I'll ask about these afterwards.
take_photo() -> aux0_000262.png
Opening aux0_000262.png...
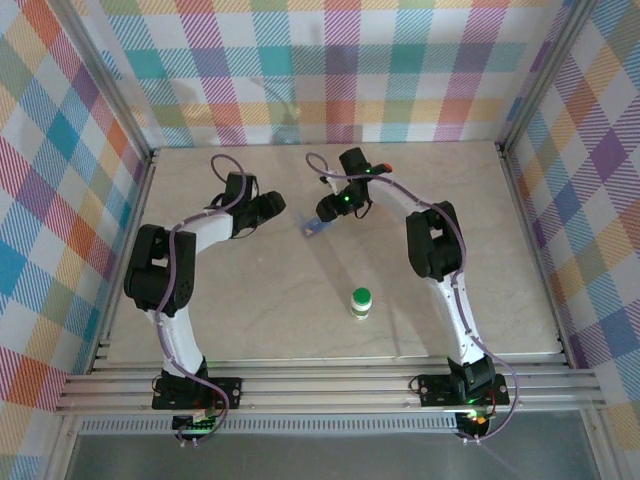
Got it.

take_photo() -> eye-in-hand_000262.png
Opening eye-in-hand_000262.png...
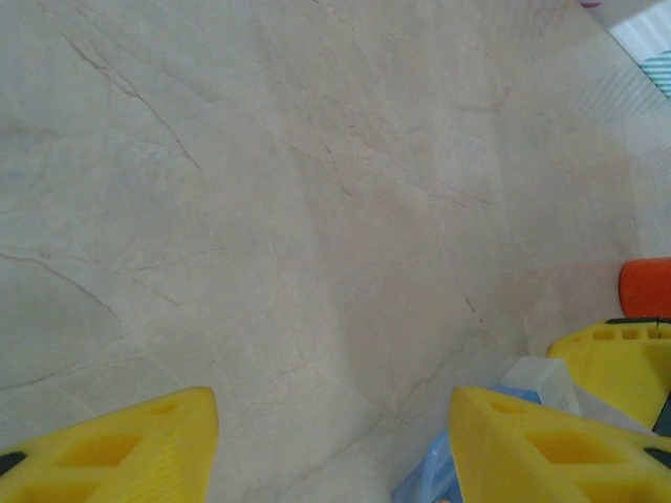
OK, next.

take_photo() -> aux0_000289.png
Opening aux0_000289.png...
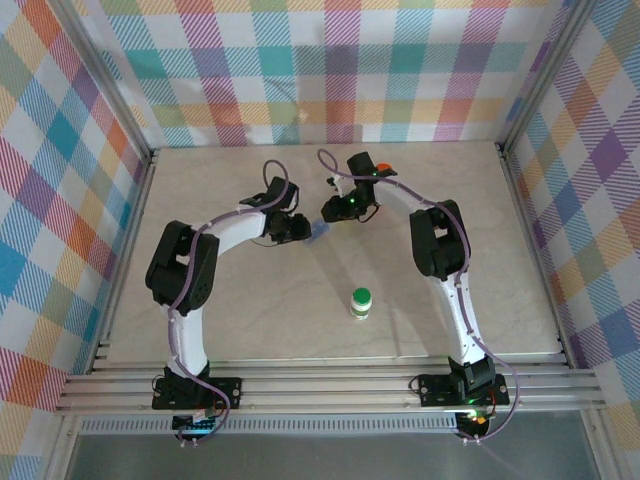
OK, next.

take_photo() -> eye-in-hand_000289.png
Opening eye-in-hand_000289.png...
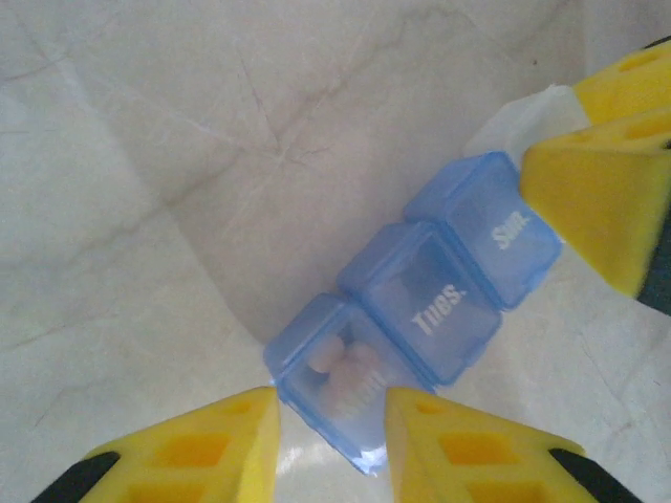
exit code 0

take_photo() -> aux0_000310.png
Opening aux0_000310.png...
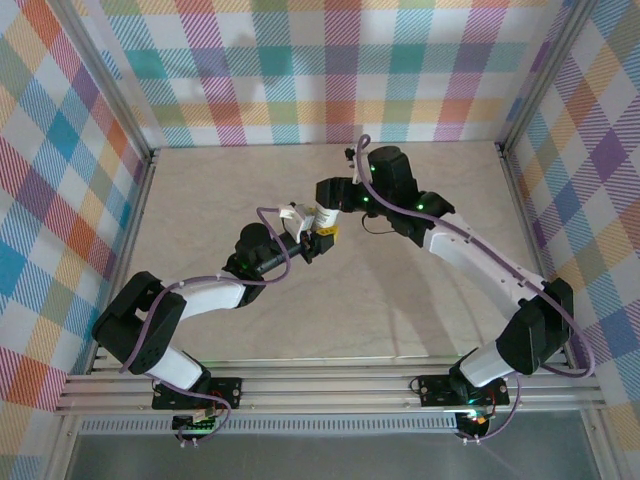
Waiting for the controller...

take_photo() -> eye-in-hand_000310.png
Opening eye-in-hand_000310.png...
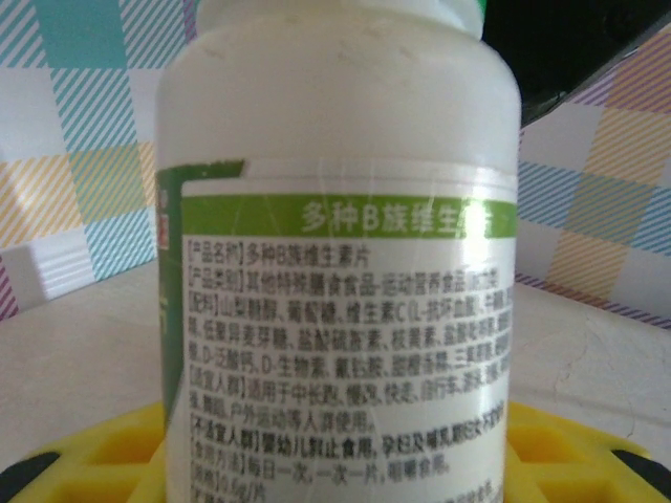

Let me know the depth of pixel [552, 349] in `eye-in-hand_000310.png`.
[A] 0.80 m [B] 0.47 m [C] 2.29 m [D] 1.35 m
B
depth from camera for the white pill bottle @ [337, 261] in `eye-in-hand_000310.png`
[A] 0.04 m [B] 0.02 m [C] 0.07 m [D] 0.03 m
A
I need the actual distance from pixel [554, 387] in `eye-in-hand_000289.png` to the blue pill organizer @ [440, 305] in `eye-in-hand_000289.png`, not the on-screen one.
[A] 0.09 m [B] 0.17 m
A
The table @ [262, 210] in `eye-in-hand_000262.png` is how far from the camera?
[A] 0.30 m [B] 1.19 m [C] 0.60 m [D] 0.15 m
D
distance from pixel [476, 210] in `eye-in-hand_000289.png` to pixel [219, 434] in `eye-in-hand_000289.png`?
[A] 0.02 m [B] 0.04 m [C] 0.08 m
C
